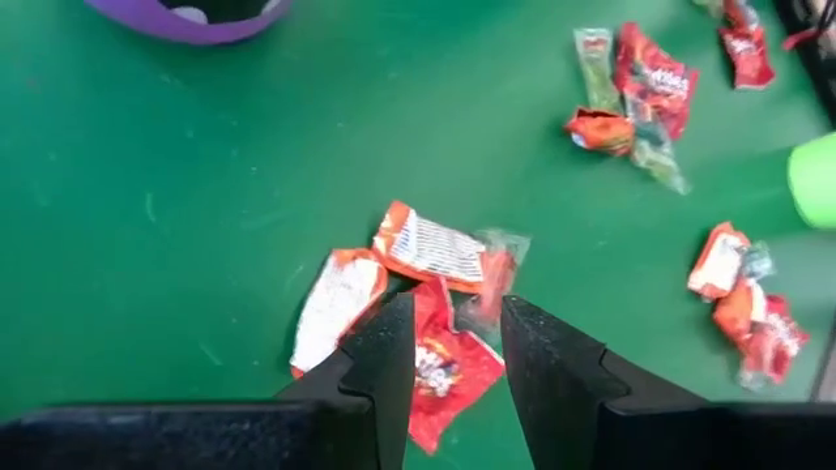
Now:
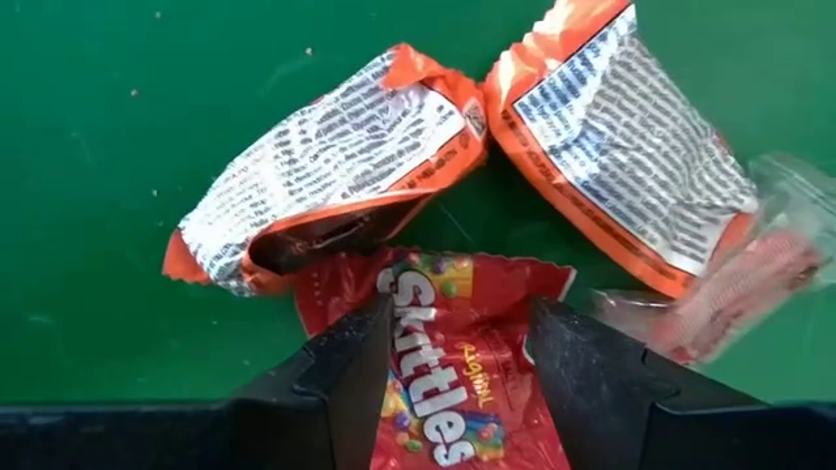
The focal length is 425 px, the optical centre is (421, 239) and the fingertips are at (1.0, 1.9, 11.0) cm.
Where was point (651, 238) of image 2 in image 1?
[458, 274]
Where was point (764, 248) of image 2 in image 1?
[495, 260]
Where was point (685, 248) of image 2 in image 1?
[471, 273]
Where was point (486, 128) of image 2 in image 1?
[383, 264]
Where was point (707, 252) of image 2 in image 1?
[479, 271]
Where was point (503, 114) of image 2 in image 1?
[386, 257]
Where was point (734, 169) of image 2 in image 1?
[470, 239]
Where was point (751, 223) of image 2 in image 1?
[486, 254]
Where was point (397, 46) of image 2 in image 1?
[333, 250]
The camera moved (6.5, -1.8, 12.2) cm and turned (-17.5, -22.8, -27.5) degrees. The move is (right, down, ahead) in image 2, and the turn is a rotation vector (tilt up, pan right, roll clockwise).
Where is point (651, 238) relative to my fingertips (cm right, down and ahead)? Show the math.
Match in image 1: (458, 274)
Lens distortion: small
Without the rotation = (458, 274) rotated by (17.5, 22.8, 27.5) degrees = (650, 202)
Parallax in y = 202 - 238 = -36 px
Pixels from centre = 202 - 239 = -37 px
Depth = (focal length * move down - pixels from centre * move ahead) / parallax = (425 * (-1.8) - (-37) * 12.2) / (-36) = (-765 - (-451.4)) / (-36) = -313.6 / (-36) = 8.7 cm
Right of the camera = (x - centre x) * depth / focal length = (651 - 421) * 8.7 / 425 = 4.7 cm
Down from the camera = (y - centre y) * depth / focal length = (238 - 239) * 8.7 / 425 = 0.0 cm
Offset = (right, down, depth) - fingertips = (4.7, 0.0, 8.7) - (1.0, 1.9, 11.0) = (3.7, -1.9, -2.3) cm
Between the fingers? no
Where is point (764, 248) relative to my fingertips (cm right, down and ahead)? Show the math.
Match in image 1: (495, 260)
Lens distortion: small
Without the rotation = (495, 260) rotated by (17.5, 22.8, 27.5) degrees = (702, 208)
Parallax in x = 702 - 764 = -62 px
Pixels from centre = 702 - 421 = 281 px
Depth = (focal length * move right - pixels from centre * move ahead) / parallax = (425 * 6.5 - 281 * 12.2) / (-62) = (2762.5 - 3428.2) / (-62) = -665.7 / (-62) = 10.7 cm
Right of the camera ≈ 8.8 cm
Down from the camera ≈ 0.2 cm
Offset = (right, down, depth) - fingertips = (8.8, 0.2, 10.7) - (1.0, 1.9, 11.0) = (7.8, -1.7, -0.3) cm
Between the fingers? no
